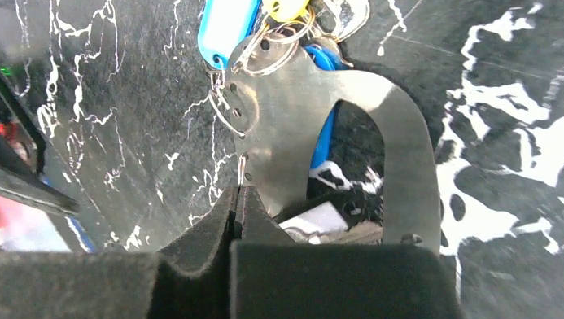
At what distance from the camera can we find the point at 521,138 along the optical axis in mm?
101

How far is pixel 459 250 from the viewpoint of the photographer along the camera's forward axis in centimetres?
12.3

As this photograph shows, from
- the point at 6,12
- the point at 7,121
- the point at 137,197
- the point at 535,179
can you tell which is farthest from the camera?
the point at 7,121

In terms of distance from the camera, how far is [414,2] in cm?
10.3

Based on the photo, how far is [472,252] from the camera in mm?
121

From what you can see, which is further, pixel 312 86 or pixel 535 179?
pixel 312 86

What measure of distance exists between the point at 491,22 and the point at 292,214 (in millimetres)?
95

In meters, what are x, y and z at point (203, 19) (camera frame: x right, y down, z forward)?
(-0.032, -0.057, 0.140)

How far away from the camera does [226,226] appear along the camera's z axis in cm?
9.6

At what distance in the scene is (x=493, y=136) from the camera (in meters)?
0.105

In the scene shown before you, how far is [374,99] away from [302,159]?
0.122ft

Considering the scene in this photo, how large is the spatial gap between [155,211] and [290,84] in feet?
0.500

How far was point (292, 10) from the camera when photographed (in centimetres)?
11.9

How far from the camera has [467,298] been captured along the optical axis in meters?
0.128

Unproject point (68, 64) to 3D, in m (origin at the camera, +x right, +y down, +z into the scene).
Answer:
(-0.149, -0.066, 0.233)

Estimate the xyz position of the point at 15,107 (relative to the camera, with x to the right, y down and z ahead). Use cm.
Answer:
(-25.9, -5.0, 32.0)

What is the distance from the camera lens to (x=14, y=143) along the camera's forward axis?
347 mm

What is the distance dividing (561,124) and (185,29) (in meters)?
0.141

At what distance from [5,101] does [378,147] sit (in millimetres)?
367

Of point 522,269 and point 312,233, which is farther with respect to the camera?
point 312,233

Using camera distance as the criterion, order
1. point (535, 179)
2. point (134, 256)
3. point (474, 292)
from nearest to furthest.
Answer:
point (134, 256) < point (535, 179) < point (474, 292)
